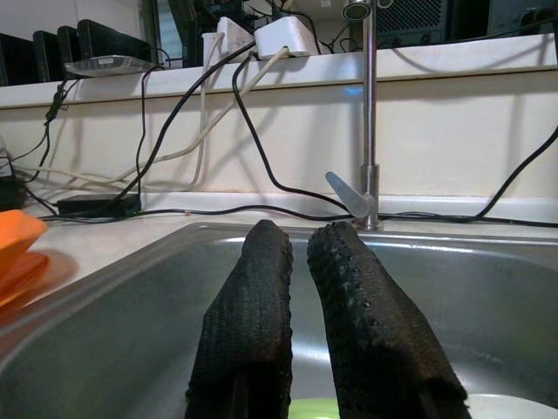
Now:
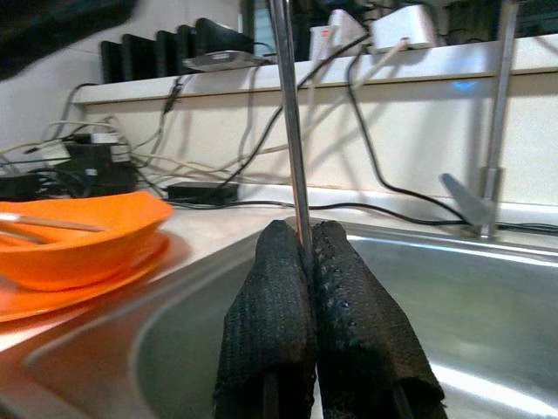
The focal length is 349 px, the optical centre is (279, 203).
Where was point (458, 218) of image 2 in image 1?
[346, 213]
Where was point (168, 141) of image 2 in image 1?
[58, 152]
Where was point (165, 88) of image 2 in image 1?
[47, 94]
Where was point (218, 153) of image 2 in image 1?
[114, 162]
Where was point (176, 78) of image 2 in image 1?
[59, 84]
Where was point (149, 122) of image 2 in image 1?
[32, 132]
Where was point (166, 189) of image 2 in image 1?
[56, 205]
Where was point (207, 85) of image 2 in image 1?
[96, 91]
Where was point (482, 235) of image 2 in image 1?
[368, 226]
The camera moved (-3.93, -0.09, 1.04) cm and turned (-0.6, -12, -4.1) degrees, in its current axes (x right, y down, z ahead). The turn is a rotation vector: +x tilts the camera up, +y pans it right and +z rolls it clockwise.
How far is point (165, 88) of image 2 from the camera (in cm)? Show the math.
Match in image 1: (47, 94)
Lens distortion: small
Without the rotation = (47, 94) rotated by (0.6, 12, 4.1) degrees = (147, 89)
Parallax in x = 147 − 165 = -18 px
Pixels from centre = 147 − 279 = -132 px
Depth = (focal length × move right − pixels from centre × move ahead) / parallax = (349 × (-3.93) − (-132) × 1.04) / (-18) = (-1371.57 − (-137.28)) / (-18) = -1234.29 / (-18) = 68.6 cm
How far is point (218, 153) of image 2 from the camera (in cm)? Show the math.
Match in image 1: (114, 162)
Lens distortion: small
Without the rotation = (114, 162) rotated by (0.6, 12, 4.1) degrees = (199, 153)
Parallax in x = 199 − 218 = -19 px
Pixels from centre = 199 − 279 = -80 px
Depth = (focal length × move right − pixels from centre × move ahead) / parallax = (349 × (-3.93) − (-80) × 1.04) / (-19) = (-1371.57 − (-83.2)) / (-19) = -1288.37 / (-19) = 67.8 cm
